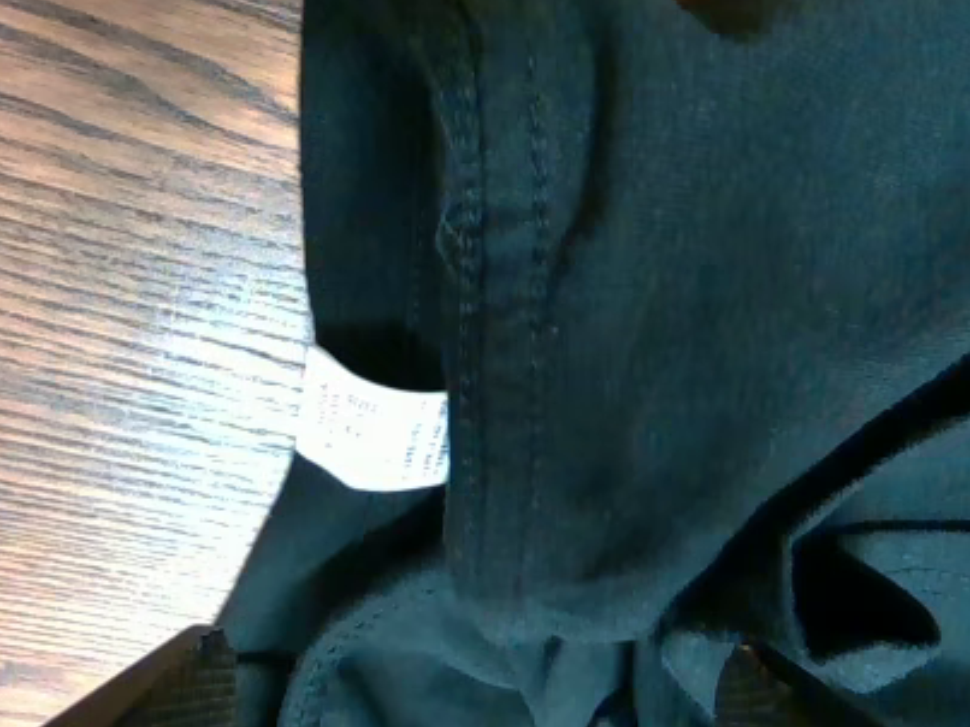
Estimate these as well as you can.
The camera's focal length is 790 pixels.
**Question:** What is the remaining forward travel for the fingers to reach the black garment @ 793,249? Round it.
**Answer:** Around 4 centimeters

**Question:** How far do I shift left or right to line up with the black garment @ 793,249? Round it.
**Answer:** Right 4 centimeters

